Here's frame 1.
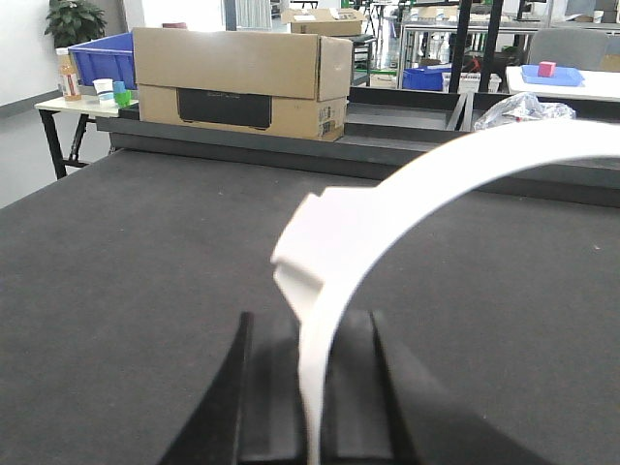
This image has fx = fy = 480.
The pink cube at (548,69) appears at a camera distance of 206.7 centimeters.
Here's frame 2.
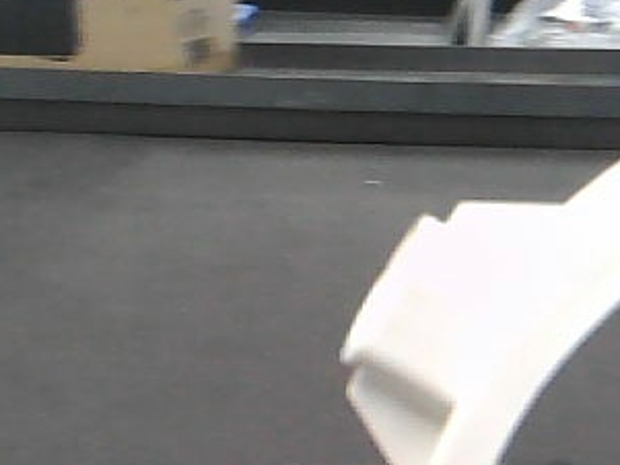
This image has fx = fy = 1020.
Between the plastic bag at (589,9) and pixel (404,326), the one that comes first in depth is pixel (404,326).
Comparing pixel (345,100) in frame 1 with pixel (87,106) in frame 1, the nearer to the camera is pixel (345,100) in frame 1.
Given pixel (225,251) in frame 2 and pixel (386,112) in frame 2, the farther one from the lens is pixel (386,112) in frame 2.
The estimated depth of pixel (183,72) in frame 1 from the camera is 110.5 centimeters.
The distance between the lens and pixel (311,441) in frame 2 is 67.4 centimeters.
